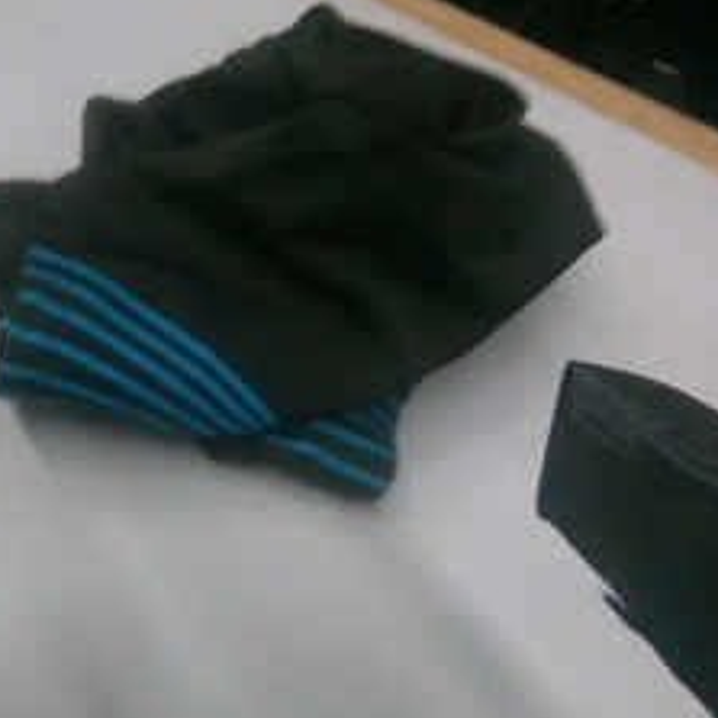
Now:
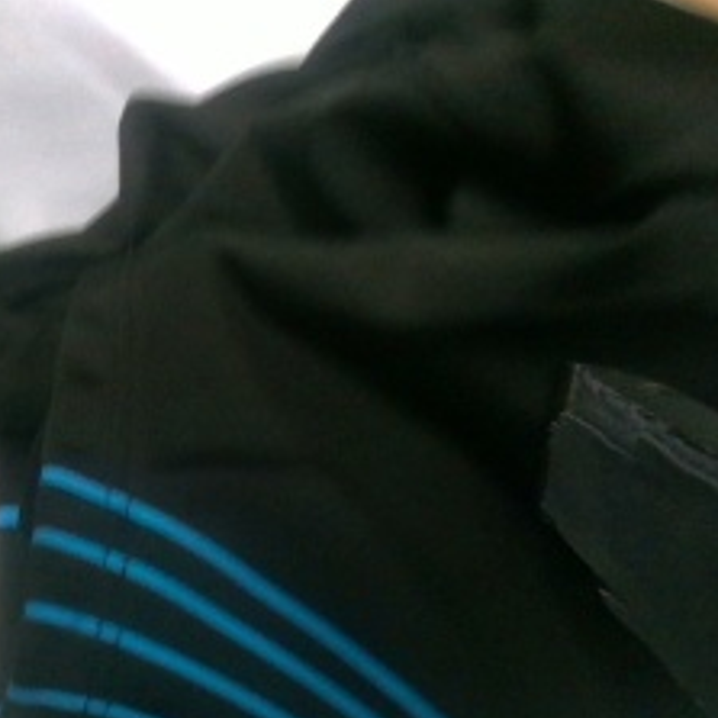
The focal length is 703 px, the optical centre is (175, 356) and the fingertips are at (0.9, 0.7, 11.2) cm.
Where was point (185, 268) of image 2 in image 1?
[115, 173]
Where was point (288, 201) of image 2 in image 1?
[172, 137]
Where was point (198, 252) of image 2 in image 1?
[123, 166]
